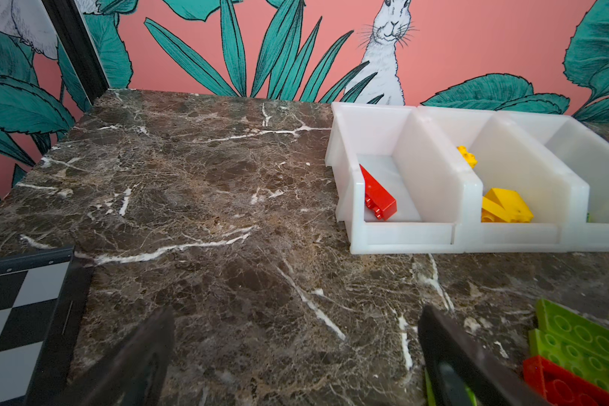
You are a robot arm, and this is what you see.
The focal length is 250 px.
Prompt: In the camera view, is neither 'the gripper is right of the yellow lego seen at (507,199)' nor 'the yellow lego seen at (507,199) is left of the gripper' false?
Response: no

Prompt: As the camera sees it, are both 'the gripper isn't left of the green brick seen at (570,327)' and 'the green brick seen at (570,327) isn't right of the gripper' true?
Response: no

